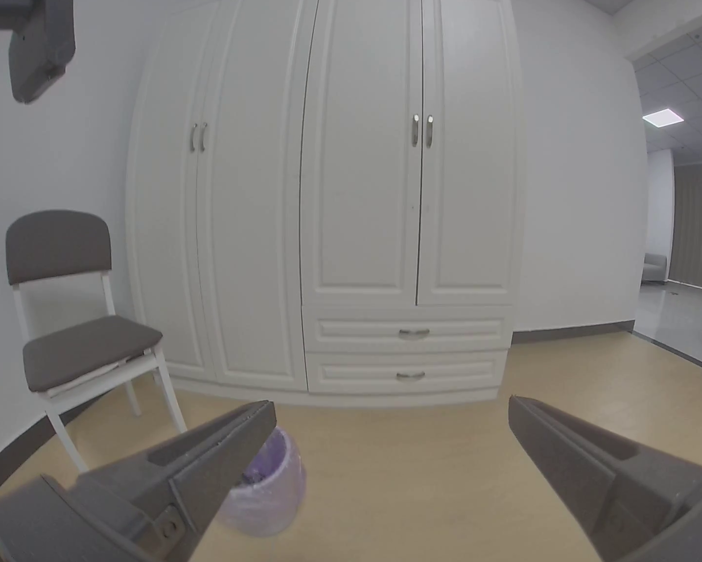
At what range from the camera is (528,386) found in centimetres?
98.4

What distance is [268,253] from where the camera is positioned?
33.90 inches

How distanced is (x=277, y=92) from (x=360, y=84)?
0.29m

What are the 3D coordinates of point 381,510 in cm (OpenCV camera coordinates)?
(5.9, 60.7, 52.7)

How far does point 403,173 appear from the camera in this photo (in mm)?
776

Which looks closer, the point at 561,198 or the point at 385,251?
the point at 385,251

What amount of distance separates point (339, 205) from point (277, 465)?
762 mm

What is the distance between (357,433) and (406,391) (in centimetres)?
24.8

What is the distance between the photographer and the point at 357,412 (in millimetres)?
949

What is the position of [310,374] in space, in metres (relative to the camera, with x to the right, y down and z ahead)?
(-0.160, 0.357, 0.946)

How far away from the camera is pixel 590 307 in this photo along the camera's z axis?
132.1cm

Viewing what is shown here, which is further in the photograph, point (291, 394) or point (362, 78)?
point (291, 394)

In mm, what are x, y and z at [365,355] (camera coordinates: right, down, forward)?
(50, 274, 913)

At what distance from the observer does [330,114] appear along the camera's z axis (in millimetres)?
753

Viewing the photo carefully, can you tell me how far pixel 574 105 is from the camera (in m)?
1.05

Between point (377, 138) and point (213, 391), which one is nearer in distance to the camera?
point (377, 138)

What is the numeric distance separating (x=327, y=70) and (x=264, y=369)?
1.11m

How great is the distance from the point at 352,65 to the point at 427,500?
1367 mm

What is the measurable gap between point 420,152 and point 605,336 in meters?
1.99

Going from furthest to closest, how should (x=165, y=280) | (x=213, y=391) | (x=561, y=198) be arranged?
1. (x=561, y=198)
2. (x=213, y=391)
3. (x=165, y=280)

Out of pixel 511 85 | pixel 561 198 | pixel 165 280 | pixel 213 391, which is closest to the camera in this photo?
pixel 511 85

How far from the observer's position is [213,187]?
82.7 centimetres

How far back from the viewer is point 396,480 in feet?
2.05
